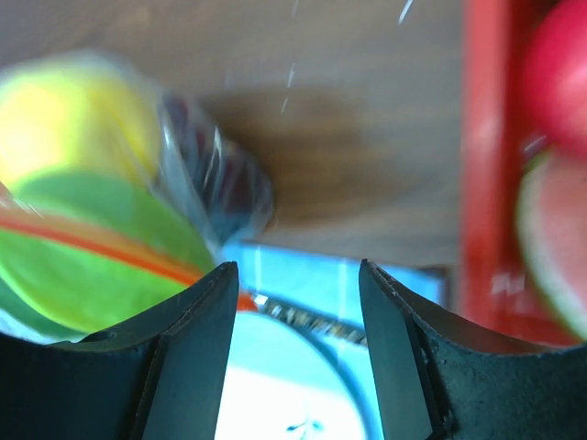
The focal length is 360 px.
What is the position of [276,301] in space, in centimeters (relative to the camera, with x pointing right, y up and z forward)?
(-2.1, -6.6, 31.3)

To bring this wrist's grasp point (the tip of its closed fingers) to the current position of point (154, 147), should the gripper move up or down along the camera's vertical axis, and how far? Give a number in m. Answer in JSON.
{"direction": "up", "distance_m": 0.056}

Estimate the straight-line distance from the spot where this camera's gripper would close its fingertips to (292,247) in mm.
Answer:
154

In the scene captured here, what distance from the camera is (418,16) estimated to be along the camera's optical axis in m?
0.224

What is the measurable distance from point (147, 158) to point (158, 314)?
0.347ft

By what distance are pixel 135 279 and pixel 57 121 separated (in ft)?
0.259

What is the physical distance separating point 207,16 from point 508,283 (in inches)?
12.32

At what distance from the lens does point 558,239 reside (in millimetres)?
170

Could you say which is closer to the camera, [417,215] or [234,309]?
[234,309]

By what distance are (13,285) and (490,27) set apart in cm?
21.7

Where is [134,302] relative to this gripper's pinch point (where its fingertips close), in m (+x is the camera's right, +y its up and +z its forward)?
(-0.072, -0.016, 0.008)

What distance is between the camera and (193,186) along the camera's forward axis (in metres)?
0.195

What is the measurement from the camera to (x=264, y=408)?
340 mm

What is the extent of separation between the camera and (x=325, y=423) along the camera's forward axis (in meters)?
0.304

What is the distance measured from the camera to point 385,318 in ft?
0.340

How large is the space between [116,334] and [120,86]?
14.2cm

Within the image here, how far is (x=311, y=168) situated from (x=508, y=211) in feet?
0.482

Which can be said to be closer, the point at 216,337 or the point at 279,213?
the point at 216,337

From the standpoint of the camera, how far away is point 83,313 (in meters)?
0.154

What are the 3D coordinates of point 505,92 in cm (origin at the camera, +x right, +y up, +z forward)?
(8.4, 5.5, 14.6)

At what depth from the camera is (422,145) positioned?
0.235m

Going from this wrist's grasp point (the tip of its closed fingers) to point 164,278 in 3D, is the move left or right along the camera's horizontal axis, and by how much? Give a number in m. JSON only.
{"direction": "left", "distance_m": 0.059}

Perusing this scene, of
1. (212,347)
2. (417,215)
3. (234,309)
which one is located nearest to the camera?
(212,347)

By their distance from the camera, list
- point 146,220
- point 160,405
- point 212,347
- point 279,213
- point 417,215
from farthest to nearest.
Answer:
point 279,213 → point 417,215 → point 146,220 → point 212,347 → point 160,405

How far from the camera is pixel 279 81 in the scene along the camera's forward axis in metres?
0.285

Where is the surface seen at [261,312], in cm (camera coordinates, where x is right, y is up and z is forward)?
(-3.5, -7.7, 32.0)
